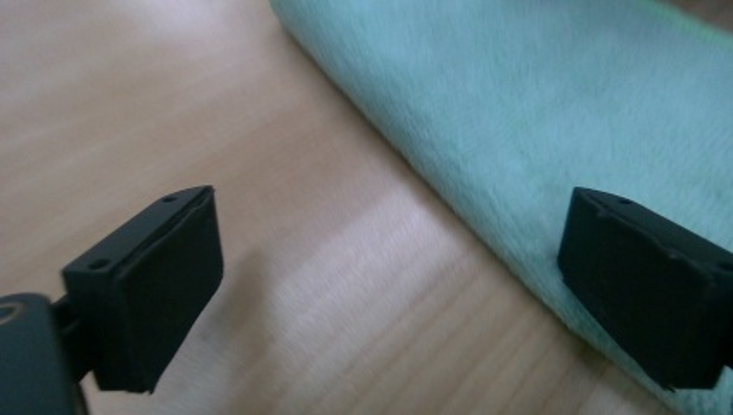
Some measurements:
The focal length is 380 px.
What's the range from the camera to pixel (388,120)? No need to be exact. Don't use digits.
five inches
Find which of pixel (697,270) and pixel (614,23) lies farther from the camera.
pixel (614,23)
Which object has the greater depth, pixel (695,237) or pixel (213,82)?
pixel (213,82)
